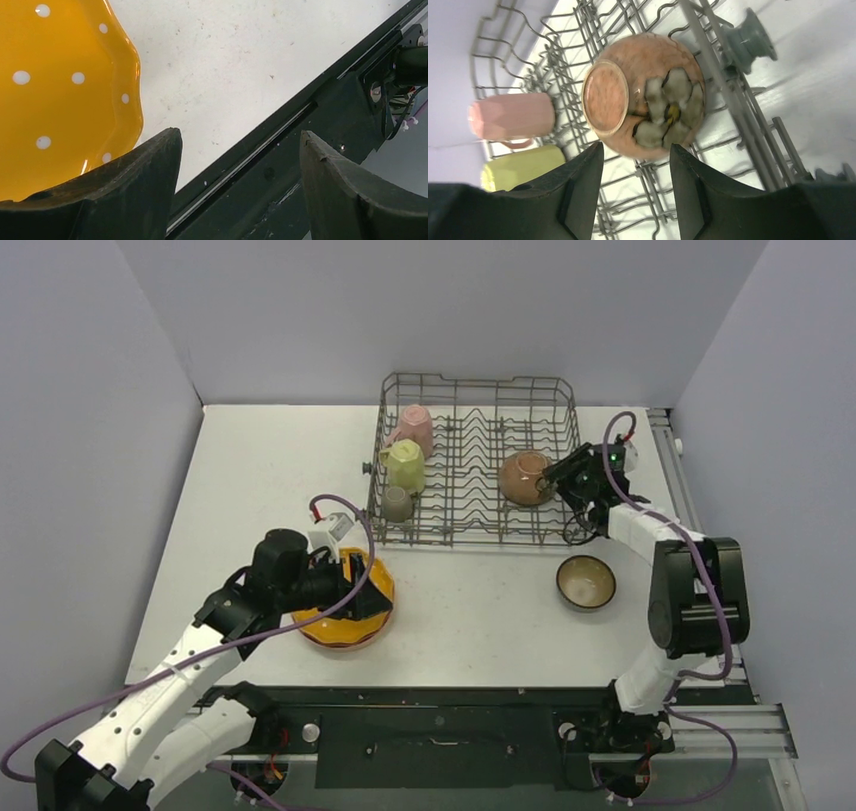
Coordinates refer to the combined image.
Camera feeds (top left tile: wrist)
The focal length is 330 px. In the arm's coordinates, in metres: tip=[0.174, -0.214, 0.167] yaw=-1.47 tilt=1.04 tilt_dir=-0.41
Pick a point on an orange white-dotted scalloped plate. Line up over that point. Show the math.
Orange white-dotted scalloped plate: at (8, 63)
Spot straight below the gripper: (126, 112)
Offset right in the picture ≈ -0.081 m
Offset up in the picture ≈ 0.035 m
Picture right, in the arm's axes = (cos(yaw), sin(yaw)) = (cos(-1.47), sin(-1.47)) = (0.101, -0.995)
Picture up, in the arm's axes = (-sin(yaw), cos(yaw)) = (0.995, 0.101)
Move = offset right × picture right + offset up × picture up = -0.081 × (0.101, -0.995) + 0.035 × (0.995, 0.101) = (0.027, 0.084) m
Target = tip + move = (0.174, -0.214) + (0.027, 0.084) = (0.201, -0.130) m
Distance to move = √(0.027² + 0.084²) = 0.088 m
Lined up before moving (within 0.02 m)? 0.088 ≥ 0.02, so no
